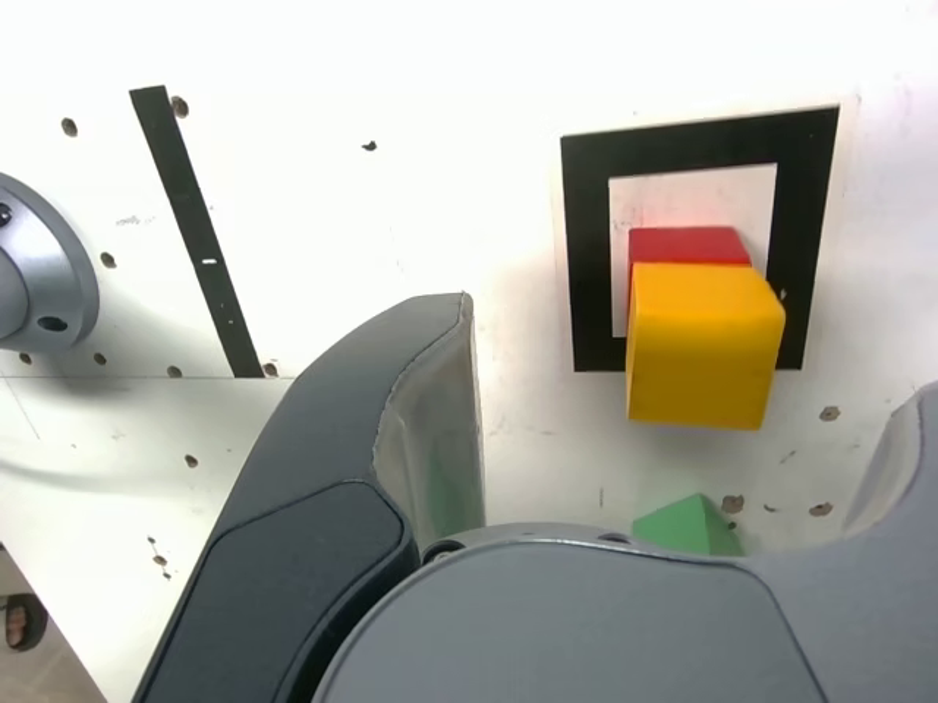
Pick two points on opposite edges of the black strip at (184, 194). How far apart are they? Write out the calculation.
Real size ~ 14.9 cm
Endpoints: (146, 89), (251, 376)
Size in pixels = sqrt((251 - 146)**2 + (376 - 89)**2) = 306 px
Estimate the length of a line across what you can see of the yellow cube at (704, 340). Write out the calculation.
Real size ~ 5.3 cm
Endpoints: (698, 426), (710, 265)
Size in pixels = sqrt((710 - 698)**2 + (426 - 265)**2) = 161 px
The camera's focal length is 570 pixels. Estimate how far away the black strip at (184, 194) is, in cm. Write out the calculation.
Distance from the camera = focal length * real size / size in pixels = 570 * 14.9 / 306 = 27.8 cm
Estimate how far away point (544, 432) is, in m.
0.29
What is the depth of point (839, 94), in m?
0.20
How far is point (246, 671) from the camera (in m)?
0.06
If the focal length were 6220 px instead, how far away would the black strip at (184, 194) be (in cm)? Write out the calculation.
Distance from the camera = focal length * real size / size in pixels = 6220 * 14.9 / 306 = 302.9 cm
